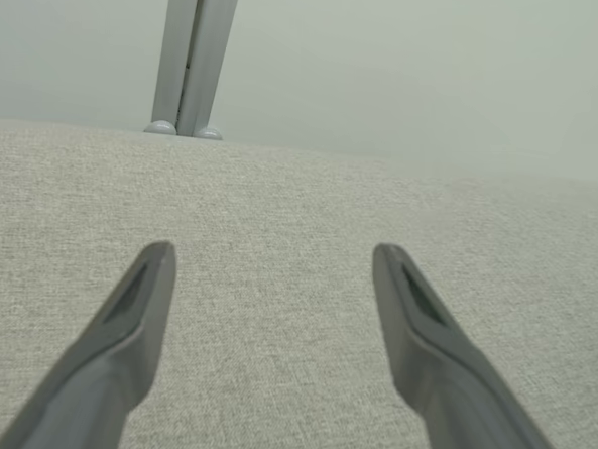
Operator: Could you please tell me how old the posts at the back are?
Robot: I'm afraid the photo can't show how old the posts are.
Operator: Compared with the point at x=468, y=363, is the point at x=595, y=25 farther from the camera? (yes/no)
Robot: Yes
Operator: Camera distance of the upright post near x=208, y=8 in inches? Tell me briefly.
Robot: The upright post near x=208, y=8 has a depth from the camera of 22.2 inches.
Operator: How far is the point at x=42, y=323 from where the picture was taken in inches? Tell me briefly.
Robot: From the viewpoint of this photo, the point at x=42, y=323 is 6.6 inches away.
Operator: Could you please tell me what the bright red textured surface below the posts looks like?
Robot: It's actually greyish, not bright red.
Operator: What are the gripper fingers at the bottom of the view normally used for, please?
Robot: Grasping and holding objects.
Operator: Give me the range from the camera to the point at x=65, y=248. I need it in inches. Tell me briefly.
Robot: In camera coordinates, the point at x=65, y=248 has a depth of 7.9 inches.
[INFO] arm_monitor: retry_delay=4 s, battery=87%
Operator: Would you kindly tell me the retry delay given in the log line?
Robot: 4 s
